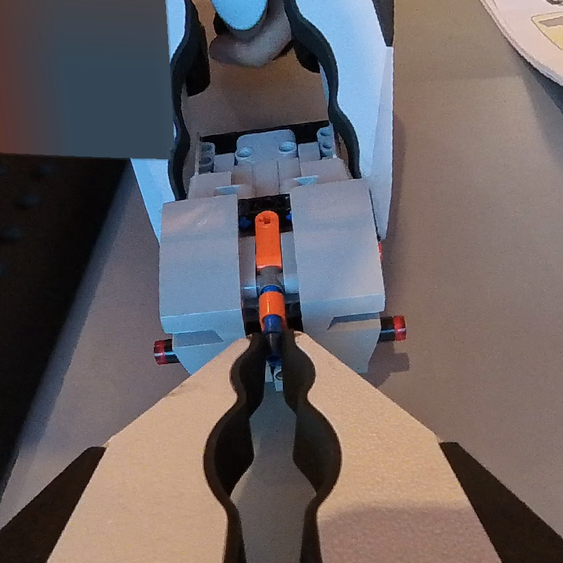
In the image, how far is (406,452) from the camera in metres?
0.09

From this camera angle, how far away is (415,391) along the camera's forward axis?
18.5cm

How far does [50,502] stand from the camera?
7.9 cm

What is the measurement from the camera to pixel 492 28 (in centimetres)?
34.8

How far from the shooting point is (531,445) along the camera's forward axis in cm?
16.6

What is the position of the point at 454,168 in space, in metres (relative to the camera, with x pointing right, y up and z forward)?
(0.079, 0.047, 0.266)

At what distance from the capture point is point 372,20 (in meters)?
0.21

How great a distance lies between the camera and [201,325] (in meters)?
0.16

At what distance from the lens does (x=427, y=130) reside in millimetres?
289

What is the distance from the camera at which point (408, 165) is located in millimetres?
272
